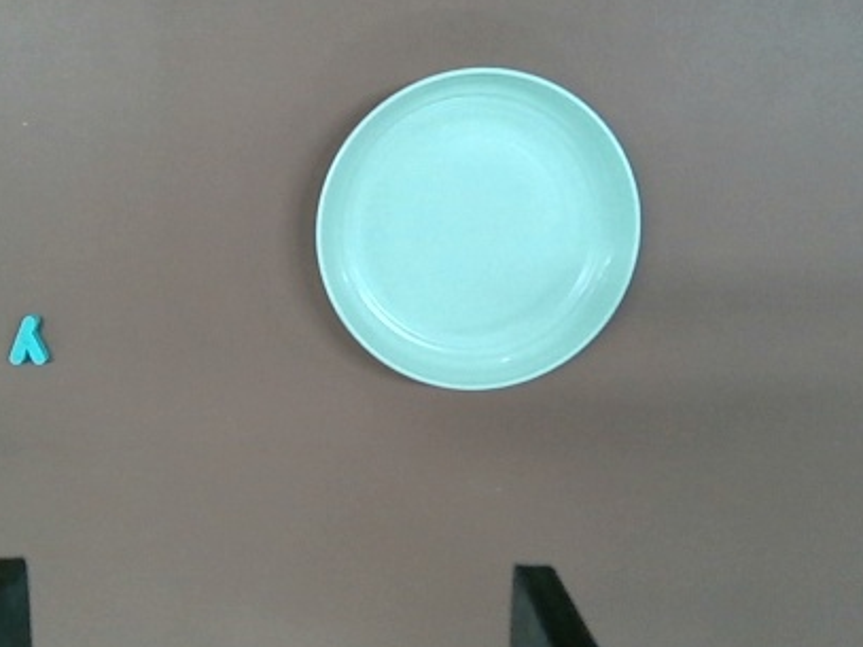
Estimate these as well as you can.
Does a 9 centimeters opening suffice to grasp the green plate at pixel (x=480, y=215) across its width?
no
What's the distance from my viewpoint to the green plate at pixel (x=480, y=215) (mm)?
~522 millimeters
